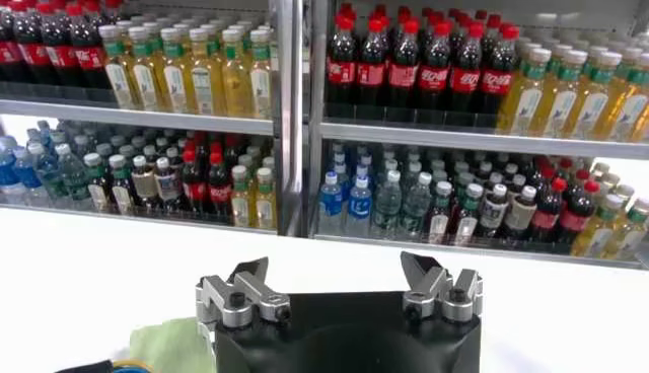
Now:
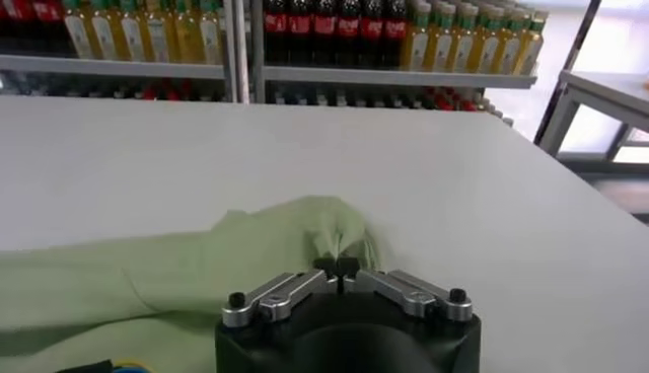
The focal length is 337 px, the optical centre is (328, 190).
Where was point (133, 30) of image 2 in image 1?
[175, 79]
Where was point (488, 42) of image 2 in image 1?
[631, 100]
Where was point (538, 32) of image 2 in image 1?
out of view
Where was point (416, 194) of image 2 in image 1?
out of view
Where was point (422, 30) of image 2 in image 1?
[534, 84]
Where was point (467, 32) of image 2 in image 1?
[600, 88]
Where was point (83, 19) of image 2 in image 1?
[125, 67]
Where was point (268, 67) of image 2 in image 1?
[327, 123]
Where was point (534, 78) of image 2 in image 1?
out of view
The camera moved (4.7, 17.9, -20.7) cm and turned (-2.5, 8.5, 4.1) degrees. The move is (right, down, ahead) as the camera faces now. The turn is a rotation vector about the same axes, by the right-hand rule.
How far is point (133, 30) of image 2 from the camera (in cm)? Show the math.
In image 1: (175, 79)
Lens distortion: small
With the camera's turn undone = (175, 79) rotated by (2.5, -8.5, -4.1) degrees = (98, 66)
Shift in y = 66 - 30 = 36 px
Pixels from centre = 66 - 190 = -124 px
Depth = (focal length × move down - pixels from centre × move ahead) / shift = (337 × 17.9 - (-124) × (-20.7)) / 36 = (6032.3 - 2566.8) / 36 = 3465.5 / 36 = 96.3 cm
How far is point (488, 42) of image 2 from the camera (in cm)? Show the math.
In image 1: (631, 100)
Lens distortion: small
With the camera's turn undone = (631, 100) rotated by (2.5, -8.5, -4.1) degrees = (547, 77)
Shift in x = 547 - 488 = 59 px
Pixels from centre = 547 - 328 = 219 px
Depth = (focal length × move right - pixels from centre × move ahead) / shift = (337 × 4.7 - 219 × (-20.7)) / 59 = (1583.9 - (-4533.3)) / 59 = 6117.2 / 59 = 103.7 cm
